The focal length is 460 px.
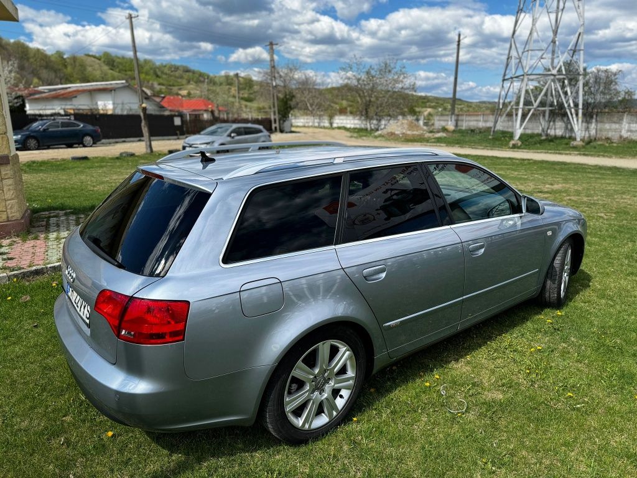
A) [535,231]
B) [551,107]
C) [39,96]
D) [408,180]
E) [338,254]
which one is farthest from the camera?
[39,96]

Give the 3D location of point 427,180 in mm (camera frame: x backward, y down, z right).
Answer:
(-3436, -441, 814)

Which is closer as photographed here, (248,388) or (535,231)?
(248,388)

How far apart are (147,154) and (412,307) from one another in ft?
68.1

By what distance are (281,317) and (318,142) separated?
123 inches

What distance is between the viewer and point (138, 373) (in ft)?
7.39

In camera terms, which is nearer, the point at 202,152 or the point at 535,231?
the point at 202,152

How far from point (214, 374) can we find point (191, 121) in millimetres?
39537

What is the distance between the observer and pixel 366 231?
2.95m

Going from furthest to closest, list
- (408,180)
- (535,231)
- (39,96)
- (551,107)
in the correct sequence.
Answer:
(39,96), (551,107), (535,231), (408,180)

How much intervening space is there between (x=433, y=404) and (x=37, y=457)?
2.47 metres

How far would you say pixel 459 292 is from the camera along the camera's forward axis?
3.41 m

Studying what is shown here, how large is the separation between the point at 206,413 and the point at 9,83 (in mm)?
63253

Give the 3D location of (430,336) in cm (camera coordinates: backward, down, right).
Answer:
(-336, 71, 82)

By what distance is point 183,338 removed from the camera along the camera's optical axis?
223 cm

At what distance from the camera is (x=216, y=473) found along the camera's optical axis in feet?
8.35

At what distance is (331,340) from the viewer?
2.71 meters

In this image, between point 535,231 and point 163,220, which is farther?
point 535,231

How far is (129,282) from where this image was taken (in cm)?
230

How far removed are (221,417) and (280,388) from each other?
343 mm

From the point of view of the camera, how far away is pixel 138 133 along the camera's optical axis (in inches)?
1323

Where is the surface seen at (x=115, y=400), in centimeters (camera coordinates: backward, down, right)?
(-227, 80, -101)

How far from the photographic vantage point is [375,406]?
3.13m
